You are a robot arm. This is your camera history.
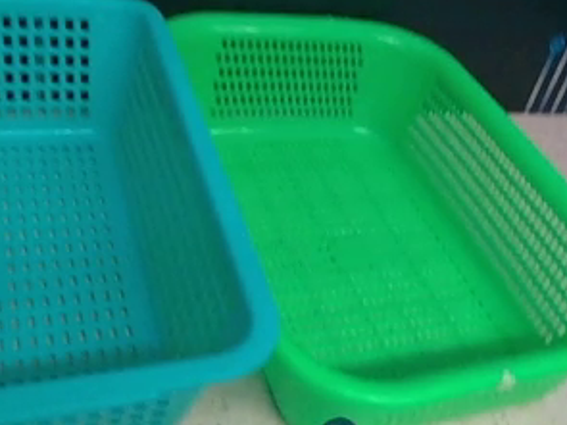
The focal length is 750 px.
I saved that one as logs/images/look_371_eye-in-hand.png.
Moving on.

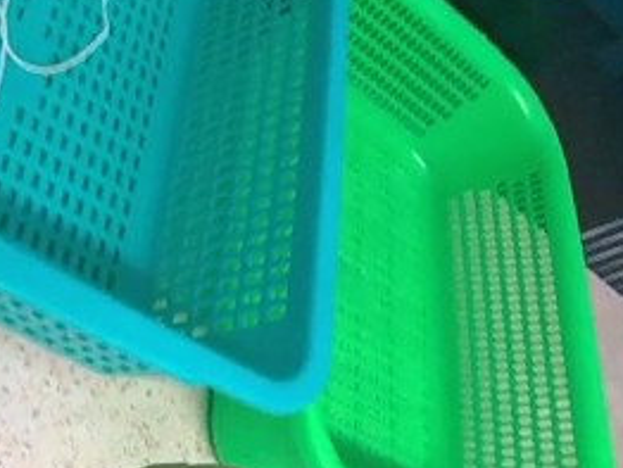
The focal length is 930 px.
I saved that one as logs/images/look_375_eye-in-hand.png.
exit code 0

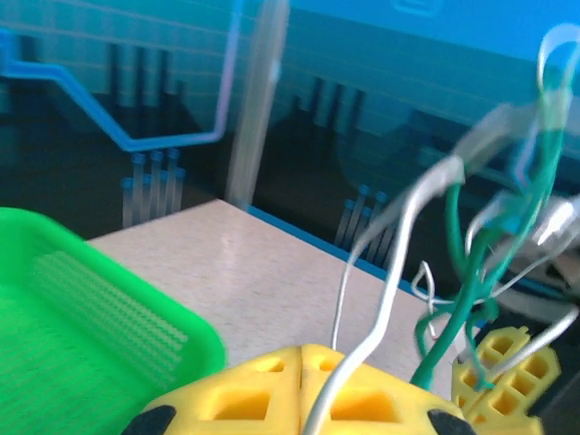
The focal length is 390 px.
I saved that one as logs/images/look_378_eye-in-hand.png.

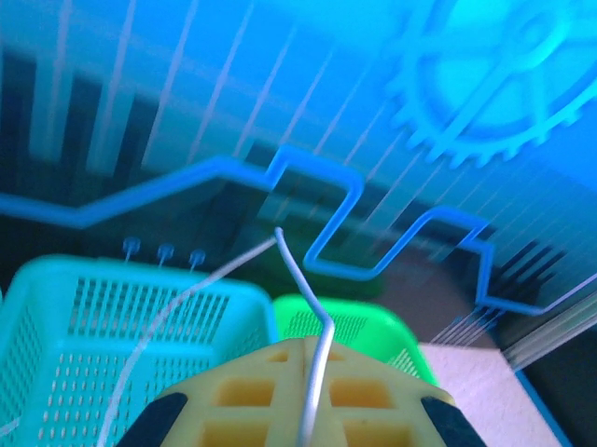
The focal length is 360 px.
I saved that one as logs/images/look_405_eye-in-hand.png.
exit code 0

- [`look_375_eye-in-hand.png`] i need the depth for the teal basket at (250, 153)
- 472 mm.
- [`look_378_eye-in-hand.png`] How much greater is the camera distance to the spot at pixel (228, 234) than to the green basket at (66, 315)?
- The spot at pixel (228, 234) is farther by 297 mm.
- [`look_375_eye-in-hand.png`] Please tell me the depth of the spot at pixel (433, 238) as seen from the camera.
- 696 mm or so.
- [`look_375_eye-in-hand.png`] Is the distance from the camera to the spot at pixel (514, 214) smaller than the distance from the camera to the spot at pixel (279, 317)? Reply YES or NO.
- NO
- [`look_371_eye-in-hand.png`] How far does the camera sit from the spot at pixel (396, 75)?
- Close to 660 mm.
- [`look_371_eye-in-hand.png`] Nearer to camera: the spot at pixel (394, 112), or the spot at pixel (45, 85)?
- the spot at pixel (45, 85)
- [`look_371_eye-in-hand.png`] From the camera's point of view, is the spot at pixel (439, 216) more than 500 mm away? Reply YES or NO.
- YES
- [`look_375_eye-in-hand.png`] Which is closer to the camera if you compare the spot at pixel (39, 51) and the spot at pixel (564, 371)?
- It looks like the spot at pixel (39, 51) is nearer.
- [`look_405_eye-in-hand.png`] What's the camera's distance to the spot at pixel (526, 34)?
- About 332 mm.
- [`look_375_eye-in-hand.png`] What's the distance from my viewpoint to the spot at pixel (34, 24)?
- 471 mm.
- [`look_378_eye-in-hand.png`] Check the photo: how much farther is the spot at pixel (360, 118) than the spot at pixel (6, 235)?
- by 258 mm
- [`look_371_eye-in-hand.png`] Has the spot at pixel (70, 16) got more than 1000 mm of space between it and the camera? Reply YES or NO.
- NO
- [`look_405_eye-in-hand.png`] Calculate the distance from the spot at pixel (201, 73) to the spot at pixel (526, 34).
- 297 mm
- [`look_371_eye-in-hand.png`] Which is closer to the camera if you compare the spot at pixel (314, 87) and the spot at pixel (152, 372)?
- The spot at pixel (152, 372) is nearer.
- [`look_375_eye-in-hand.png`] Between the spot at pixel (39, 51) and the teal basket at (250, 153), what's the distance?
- I get 123 mm.
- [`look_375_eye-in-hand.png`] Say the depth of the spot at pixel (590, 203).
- About 836 mm from the camera.
